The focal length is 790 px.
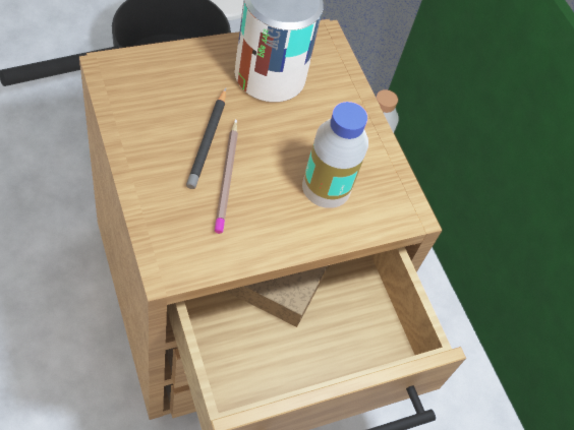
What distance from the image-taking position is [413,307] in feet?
2.515

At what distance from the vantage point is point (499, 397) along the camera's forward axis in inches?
40.01

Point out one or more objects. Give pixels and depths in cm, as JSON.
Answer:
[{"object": "bottle", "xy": [336, 157], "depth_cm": 68.3}, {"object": "pencil", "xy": [226, 180], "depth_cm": 73.9}, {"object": "pen", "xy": [206, 142], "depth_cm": 75.6}, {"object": "can", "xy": [277, 36], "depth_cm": 72.4}]

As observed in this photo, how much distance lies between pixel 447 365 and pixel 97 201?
0.501 meters

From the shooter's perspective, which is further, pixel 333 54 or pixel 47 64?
pixel 47 64

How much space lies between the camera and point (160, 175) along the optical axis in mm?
740

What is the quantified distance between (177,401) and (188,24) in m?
0.625

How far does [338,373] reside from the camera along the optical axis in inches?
30.14

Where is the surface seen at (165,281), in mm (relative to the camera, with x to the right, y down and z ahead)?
(-105, 57, 683)

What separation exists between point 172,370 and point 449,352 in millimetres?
291

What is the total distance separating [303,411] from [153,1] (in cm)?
75.3

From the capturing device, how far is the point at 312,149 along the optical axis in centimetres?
70.6

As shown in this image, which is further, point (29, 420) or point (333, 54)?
point (29, 420)

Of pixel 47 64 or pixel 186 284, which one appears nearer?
pixel 186 284

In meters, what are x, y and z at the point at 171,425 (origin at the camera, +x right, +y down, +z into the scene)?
(-0.136, 0.249, 0.939)

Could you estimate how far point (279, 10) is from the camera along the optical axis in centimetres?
72.2

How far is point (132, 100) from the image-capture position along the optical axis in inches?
30.82

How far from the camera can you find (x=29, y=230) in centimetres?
104.9
